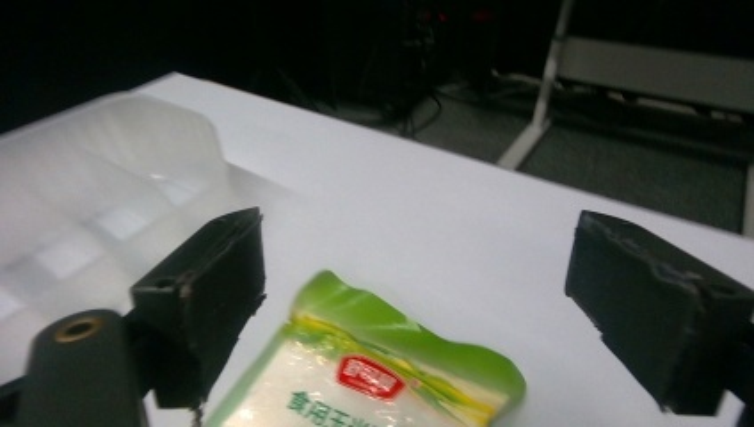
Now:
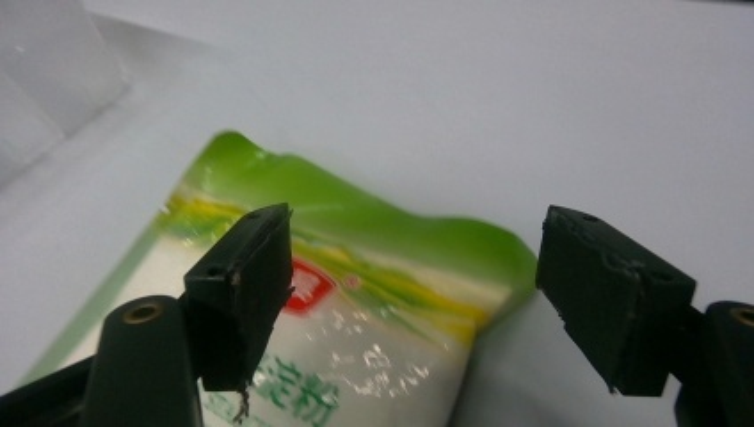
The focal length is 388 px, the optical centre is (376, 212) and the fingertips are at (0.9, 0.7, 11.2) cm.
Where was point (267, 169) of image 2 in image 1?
[350, 299]
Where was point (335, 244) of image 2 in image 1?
[401, 357]
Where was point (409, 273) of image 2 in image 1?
[447, 380]
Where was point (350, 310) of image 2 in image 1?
[416, 402]
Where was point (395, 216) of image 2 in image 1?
[434, 339]
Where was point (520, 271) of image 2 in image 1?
[513, 385]
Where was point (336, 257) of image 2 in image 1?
[404, 366]
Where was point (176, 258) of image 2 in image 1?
[299, 358]
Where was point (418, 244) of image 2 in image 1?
[451, 361]
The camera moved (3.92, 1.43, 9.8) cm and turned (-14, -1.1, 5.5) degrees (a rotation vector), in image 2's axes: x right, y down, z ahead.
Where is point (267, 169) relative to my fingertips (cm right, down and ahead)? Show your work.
Match in image 1: (350, 299)
Lens distortion: small
Without the rotation = (350, 299) rotated by (14, 1.1, -5.5) degrees = (362, 205)
Shift in x = 362 - 267 = 95 px
Pixels from centre = 362 - 376 = -14 px
Depth = (focal length * move right - pixels from centre * move ahead) / shift = (388 * 3.92 - (-14) * 9.8) / 95 = (1520.96 - (-137.2)) / 95 = 1658.16 / 95 = 17.5 cm
Right of the camera = (x - centre x) * depth / focal length = (267 - 376) * 17.5 / 388 = -4.9 cm
Down from the camera = (y - centre y) * depth / focal length = (169 - 212) * 17.5 / 388 = -1.9 cm
From the fingertips = (right, down, depth) - fingertips = (-4.9, -1.9, 17.5) - (0.9, 0.7, 11.2) = (-5.8, -2.6, 6.3) cm
Would the fingertips close on that exact spot? no
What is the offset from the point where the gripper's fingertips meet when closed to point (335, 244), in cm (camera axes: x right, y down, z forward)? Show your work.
Match in image 1: (401, 357)
Lens distortion: small
Without the rotation = (401, 357) rotated by (14, 1.1, -5.5) degrees = (416, 253)
Shift in x = 416 - 335 = 81 px
Pixels from centre = 416 - 376 = 40 px
Depth = (focal length * move right - pixels from centre * move ahead) / shift = (388 * 3.92 - 40 * 9.8) / 81 = (1520.96 - 392) / 81 = 1128.96 / 81 = 13.9 cm
Right of the camera = (x - centre x) * depth / focal length = (335 - 376) * 13.9 / 388 = -1.5 cm
Down from the camera = (y - centre y) * depth / focal length = (244 - 212) * 13.9 / 388 = 1.1 cm
From the fingertips = (right, down, depth) - fingertips = (-1.5, 1.1, 13.9) - (0.9, 0.7, 11.2) = (-2.4, 0.4, 2.7) cm
Would the fingertips close on that exact spot? no
